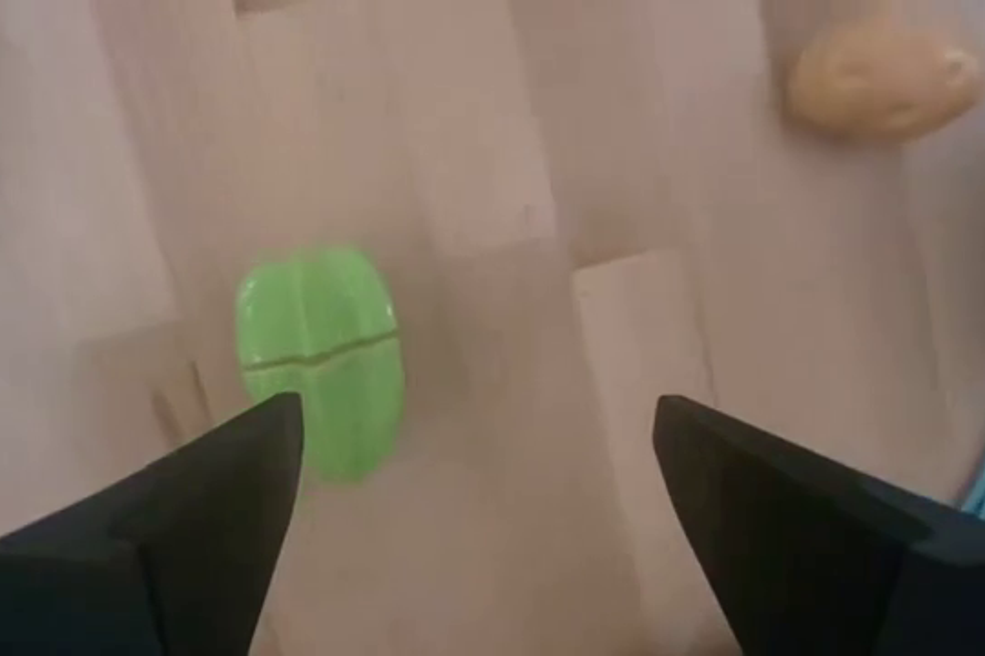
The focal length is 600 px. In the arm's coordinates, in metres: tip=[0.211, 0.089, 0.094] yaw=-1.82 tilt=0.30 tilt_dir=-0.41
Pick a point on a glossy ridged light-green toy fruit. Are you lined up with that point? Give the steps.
Glossy ridged light-green toy fruit: at (316, 316)
Where the gripper would land: (450, 354)
Gap right in the image ≈ -0.044 m
Gap up in the image ≈ 0.016 m
Image right, in the arm's axes = (cos(yaw), sin(yaw)) = (cos(-1.82), sin(-1.82)) = (-0.247, -0.969)
Image up, in the arm's axes = (-sin(yaw), cos(yaw)) = (0.969, -0.247)
Move = gap right · image right + gap up · image up = -0.044 · (-0.247, -0.969) + 0.016 · (0.969, -0.247) = (0.026, 0.039) m
Target = tip + move = (0.211, 0.089) + (0.026, 0.039) = (0.237, 0.128) m
Length of the move = √(0.026² + 0.039²) = 0.047 m
Lined up (within 0.02 m)? 0.047 ≥ 0.02, so no
